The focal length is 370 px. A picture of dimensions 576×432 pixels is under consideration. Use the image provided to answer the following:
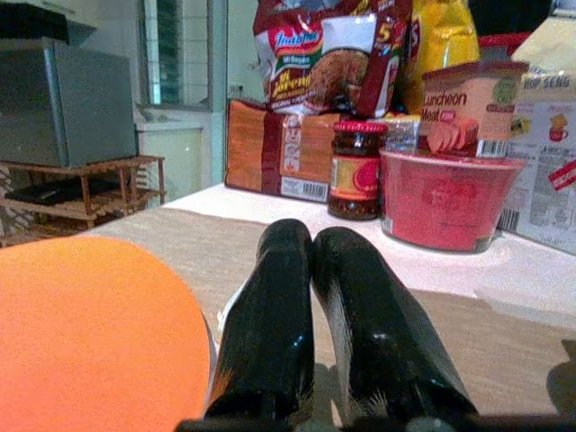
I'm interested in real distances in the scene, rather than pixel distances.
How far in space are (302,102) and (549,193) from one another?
0.960 feet

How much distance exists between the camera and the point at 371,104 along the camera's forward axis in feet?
1.43

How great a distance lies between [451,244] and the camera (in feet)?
1.08

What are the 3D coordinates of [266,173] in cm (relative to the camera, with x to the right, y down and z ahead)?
(-2.7, -5.4, 50.1)

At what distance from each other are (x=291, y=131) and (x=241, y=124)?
0.249 feet

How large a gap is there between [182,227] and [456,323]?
25.6cm

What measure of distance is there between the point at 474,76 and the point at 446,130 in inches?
1.95

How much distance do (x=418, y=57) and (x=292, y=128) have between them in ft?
0.57

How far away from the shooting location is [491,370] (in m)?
0.18

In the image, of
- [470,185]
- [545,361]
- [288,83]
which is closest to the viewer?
[545,361]

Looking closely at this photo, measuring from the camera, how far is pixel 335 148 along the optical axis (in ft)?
1.36

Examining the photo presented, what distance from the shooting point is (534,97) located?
0.35 meters

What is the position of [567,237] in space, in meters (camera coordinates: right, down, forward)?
(0.272, 0.024, 0.344)

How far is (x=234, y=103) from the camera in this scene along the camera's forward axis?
19.73 inches

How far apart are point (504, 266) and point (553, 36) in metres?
0.25

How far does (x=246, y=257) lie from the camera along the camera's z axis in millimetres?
296

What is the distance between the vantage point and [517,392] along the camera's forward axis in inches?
6.51

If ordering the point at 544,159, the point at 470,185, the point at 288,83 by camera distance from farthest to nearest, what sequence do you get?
the point at 288,83 > the point at 544,159 > the point at 470,185

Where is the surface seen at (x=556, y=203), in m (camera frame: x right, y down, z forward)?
(0.263, -0.008, 0.347)

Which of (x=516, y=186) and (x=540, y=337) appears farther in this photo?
(x=516, y=186)

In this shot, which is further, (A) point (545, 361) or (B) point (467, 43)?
(B) point (467, 43)

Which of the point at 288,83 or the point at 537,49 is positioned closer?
the point at 537,49

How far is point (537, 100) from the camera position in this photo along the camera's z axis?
1.138 feet
